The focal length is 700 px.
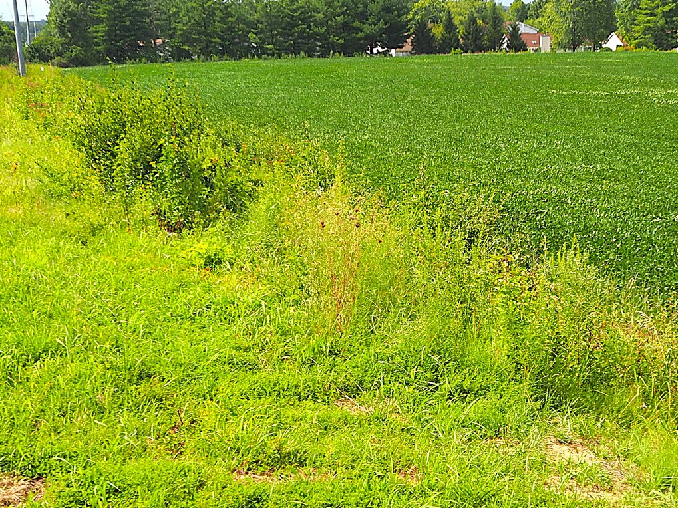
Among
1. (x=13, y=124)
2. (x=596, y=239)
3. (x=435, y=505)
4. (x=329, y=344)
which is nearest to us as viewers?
(x=435, y=505)

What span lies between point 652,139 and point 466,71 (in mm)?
30421

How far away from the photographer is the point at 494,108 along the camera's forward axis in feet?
81.6

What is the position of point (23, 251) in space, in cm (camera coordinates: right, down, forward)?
(-322, -3, 787)

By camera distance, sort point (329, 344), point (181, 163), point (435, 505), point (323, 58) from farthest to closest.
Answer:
point (323, 58) > point (181, 163) > point (329, 344) > point (435, 505)

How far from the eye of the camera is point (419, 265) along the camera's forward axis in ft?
24.1

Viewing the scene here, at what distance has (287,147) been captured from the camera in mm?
14501

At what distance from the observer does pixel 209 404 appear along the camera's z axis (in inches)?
193

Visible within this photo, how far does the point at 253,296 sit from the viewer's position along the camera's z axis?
22.3ft

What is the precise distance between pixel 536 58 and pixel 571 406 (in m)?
57.3

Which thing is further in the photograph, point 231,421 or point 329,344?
point 329,344

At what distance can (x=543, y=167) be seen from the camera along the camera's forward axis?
13.2 meters

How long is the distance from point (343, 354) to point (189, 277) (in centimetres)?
231

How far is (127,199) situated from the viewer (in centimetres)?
1027

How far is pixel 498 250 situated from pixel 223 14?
78.2 m

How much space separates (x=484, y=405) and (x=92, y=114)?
350 inches

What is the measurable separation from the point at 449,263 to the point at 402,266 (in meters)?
0.75

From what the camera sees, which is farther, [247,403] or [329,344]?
[329,344]

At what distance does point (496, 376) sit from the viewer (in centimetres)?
554

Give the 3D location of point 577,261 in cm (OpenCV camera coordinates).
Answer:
(229, 7, 644)

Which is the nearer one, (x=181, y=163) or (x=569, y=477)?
(x=569, y=477)

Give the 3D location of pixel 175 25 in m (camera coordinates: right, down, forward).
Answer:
(-17.27, -24.91, 80.09)

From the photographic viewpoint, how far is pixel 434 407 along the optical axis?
506 centimetres
